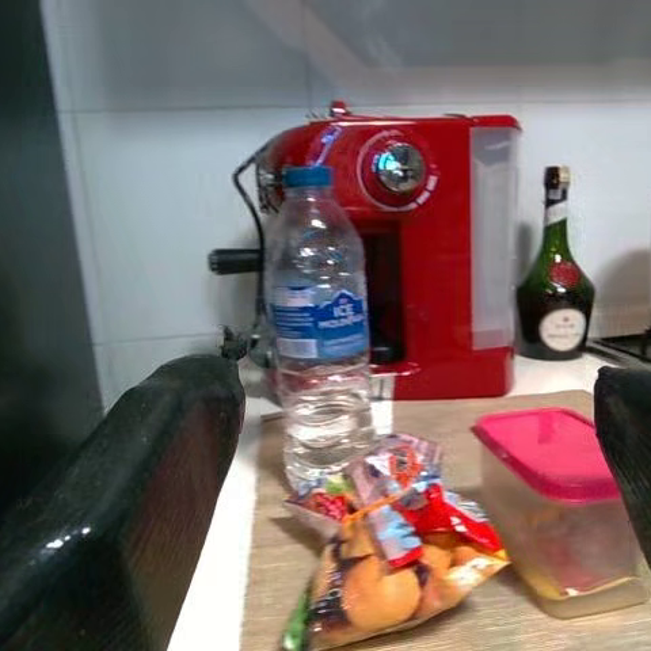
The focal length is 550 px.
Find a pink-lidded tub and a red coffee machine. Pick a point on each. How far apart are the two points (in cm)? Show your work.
Pink-lidded tub: pixel (554, 505), depth: about 23.5 cm
Red coffee machine: pixel (425, 186), depth: about 51.0 cm
Difference in the image plane: about 21.0 cm
Depth difference = 51.0 - 23.5 = 27.5 cm
Straight-line distance = sqrt(difference in the image plane^2 + depth difference^2) = sqrt(21.0^2 + 27.5^2) = 34.6 cm
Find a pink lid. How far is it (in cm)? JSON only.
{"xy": [548, 446], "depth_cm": 27.5}
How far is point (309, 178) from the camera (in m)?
0.332
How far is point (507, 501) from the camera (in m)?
0.275
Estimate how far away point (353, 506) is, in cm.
28.5
